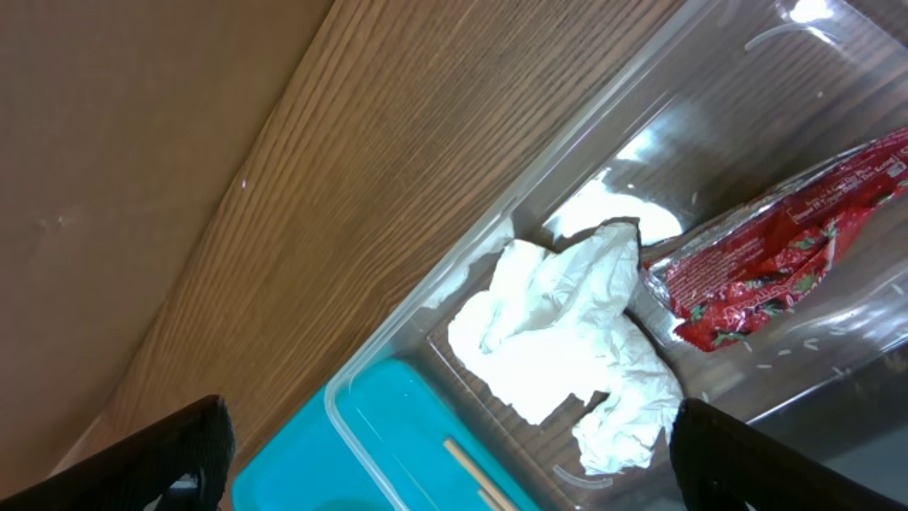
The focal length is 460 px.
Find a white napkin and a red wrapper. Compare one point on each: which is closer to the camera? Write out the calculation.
White napkin: at (544, 338), depth ≈ 26.3 cm
Red wrapper: at (758, 257), depth ≈ 20.8 cm
Compare the depths: 20.8 < 26.3
Answer: red wrapper
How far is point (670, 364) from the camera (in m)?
0.262
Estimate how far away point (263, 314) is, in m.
0.404
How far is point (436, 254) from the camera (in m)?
0.317
